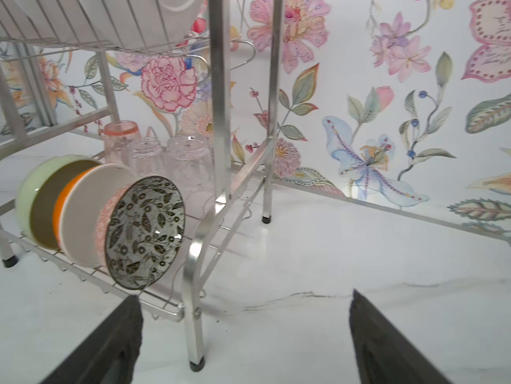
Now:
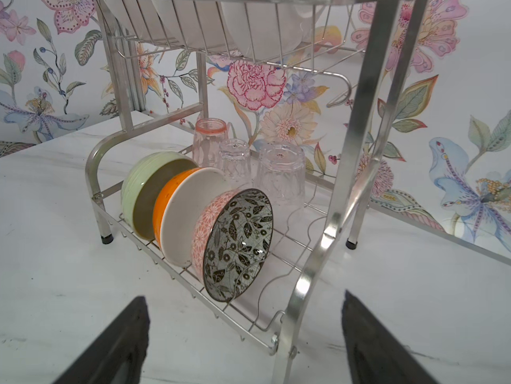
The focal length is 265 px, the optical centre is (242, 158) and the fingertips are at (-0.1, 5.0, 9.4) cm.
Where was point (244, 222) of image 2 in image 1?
[157, 213]
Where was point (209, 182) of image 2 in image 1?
[112, 178]
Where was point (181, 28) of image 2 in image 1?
[51, 25]
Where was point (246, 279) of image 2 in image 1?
[162, 266]
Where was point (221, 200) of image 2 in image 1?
[121, 190]
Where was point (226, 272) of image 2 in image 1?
[142, 263]
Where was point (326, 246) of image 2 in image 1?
[217, 211]
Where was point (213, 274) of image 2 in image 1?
[126, 267]
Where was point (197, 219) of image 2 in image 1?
[99, 213]
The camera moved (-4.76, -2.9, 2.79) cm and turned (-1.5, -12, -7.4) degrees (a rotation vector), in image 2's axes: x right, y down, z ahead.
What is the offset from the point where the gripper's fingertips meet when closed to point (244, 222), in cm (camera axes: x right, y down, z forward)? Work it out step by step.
In image 1: (157, 213)
Lens distortion: small
With the camera's turn undone = (157, 213) rotated by (1.5, 12, 7.4) degrees = (210, 196)
Parallax in x = 210 - 244 = -34 px
Pixels from centre = 210 - 242 = -32 px
Depth = (focal length * move right - pixels from centre * move ahead) / parallax = (265 * (-4.76) - (-32) * 2.79) / (-34) = (-1261.4 - (-89.28)) / (-34) = -1172.12 / (-34) = 34.5 cm
Right of the camera ≈ 0.2 cm
Down from the camera ≈ 7.7 cm
Offset = (right, down, depth) - fingertips = (0.2, 7.7, 34.5) - (-0.1, 5.0, 9.4) = (0.3, 2.7, 25.1) cm
If I closed now, would that point be between the fingertips? no
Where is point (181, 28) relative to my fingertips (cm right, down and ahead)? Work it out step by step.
In image 1: (51, 25)
Lens distortion: small
With the camera's turn undone = (51, 25) rotated by (1.5, 12, 7.4) degrees = (140, 13)
Parallax in x = 140 - 181 = -41 px
Pixels from centre = 140 - 242 = -102 px
Depth = (focal length * move right - pixels from centre * move ahead) / parallax = (265 * (-4.76) - (-102) * 2.79) / (-41) = (-1261.4 - (-284.58)) / (-41) = -976.82 / (-41) = 23.8 cm
Right of the camera ≈ -5.5 cm
Down from the camera ≈ -10.9 cm
Offset = (right, down, depth) - fingertips = (-5.5, -10.9, 23.8) - (-0.1, 5.0, 9.4) = (-5.4, -15.9, 14.4) cm
If I closed now, would that point be between the fingertips? no
